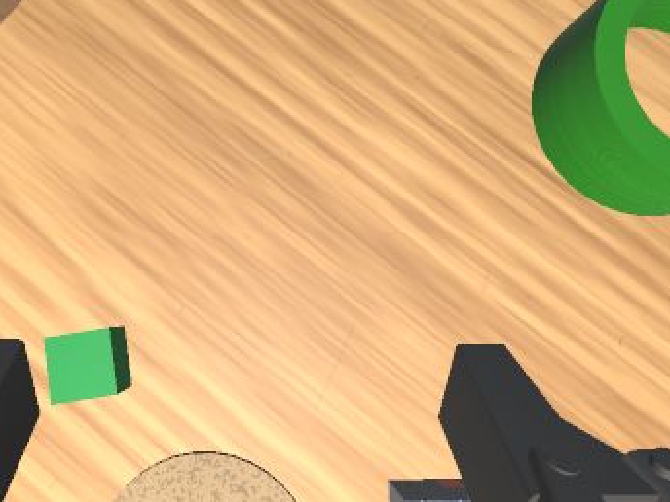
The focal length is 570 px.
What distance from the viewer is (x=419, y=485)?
0.234 m

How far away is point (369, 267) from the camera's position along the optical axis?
250 millimetres

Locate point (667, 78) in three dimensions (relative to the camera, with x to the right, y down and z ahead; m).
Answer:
(0.145, -0.077, 0.278)

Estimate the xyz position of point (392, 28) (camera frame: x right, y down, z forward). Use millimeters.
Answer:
(24, -102, 264)

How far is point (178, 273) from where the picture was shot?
0.780 ft

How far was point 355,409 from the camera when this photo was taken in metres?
0.242

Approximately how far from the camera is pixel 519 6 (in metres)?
0.273

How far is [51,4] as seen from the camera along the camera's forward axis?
0.243 meters

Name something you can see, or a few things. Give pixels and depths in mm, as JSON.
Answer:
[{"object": "block", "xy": [86, 364], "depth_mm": 204}]

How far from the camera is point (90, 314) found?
0.757 ft

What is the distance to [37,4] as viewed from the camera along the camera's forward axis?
0.242 meters
